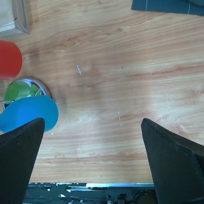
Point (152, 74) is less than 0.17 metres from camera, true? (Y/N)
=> N
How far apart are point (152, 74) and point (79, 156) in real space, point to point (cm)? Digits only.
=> 27
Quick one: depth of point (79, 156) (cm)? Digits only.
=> 43
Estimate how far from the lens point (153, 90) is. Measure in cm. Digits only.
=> 38
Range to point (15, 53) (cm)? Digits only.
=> 32
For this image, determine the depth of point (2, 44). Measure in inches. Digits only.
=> 12
